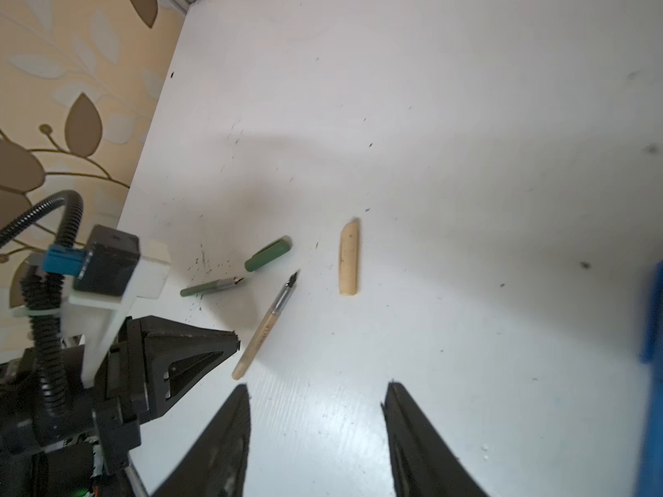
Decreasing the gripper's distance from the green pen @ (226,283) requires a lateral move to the left.
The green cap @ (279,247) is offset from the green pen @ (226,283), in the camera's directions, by 6.6 cm to the right, 4.0 cm up and 3.8 cm back.
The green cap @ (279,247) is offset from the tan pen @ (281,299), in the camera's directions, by 0.3 cm to the left, 4.8 cm up and 0.2 cm forward.
